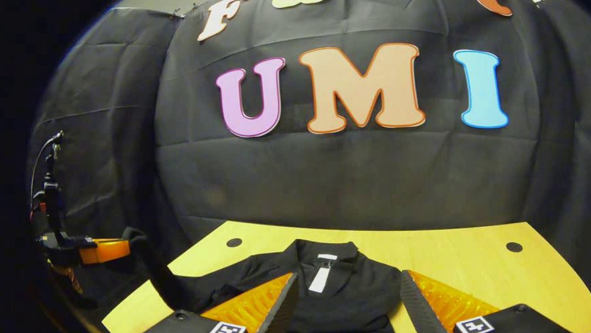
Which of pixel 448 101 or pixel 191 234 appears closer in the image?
pixel 448 101

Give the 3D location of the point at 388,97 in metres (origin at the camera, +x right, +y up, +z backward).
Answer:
(0.253, 0.236, -0.575)

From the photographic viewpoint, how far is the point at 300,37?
63.1 cm

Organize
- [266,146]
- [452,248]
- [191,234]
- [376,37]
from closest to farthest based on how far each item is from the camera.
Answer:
1. [452,248]
2. [376,37]
3. [266,146]
4. [191,234]

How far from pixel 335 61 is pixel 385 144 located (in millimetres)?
326

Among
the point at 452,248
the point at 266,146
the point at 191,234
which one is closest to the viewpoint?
the point at 452,248

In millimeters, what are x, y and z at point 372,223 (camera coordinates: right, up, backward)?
(251, -208, -672)

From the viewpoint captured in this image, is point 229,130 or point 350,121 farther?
point 229,130

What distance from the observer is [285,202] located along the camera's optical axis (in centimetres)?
78.1

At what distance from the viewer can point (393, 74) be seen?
0.55 meters

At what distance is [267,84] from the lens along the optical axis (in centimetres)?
70.9

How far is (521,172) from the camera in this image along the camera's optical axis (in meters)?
0.42

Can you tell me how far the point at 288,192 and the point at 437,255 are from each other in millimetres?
527

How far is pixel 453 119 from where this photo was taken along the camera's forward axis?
50.9 centimetres

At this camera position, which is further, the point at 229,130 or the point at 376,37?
the point at 229,130

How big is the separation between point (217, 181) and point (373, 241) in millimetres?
648

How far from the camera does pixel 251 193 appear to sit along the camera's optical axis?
0.83m

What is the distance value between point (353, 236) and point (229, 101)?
689 mm

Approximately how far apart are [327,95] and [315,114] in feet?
0.25

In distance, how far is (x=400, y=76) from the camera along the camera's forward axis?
0.54 metres

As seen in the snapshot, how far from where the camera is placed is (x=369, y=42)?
0.55 metres

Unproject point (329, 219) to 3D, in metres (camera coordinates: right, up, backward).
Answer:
(0.115, -0.205, -0.729)

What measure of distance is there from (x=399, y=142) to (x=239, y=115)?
0.56m
